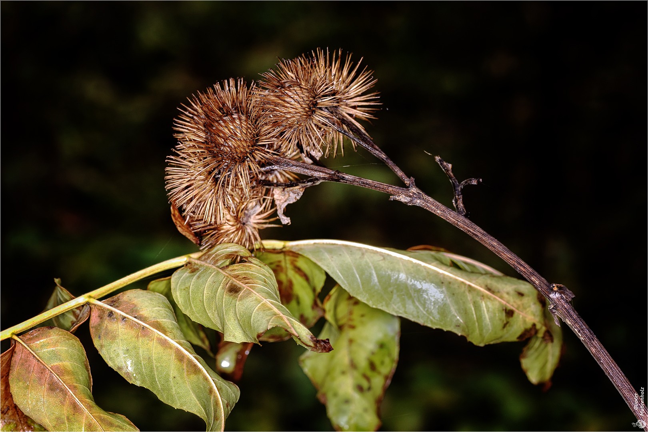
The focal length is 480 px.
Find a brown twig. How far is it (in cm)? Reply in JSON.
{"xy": [368, 146], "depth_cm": 10.5}
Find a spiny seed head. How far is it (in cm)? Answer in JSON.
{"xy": [216, 152], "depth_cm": 10.5}
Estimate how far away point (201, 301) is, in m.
0.101
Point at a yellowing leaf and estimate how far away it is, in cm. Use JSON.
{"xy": [444, 295], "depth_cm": 11.4}
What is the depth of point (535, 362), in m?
0.121
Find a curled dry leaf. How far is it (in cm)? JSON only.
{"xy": [236, 297], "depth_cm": 9.6}
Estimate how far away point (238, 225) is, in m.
0.117
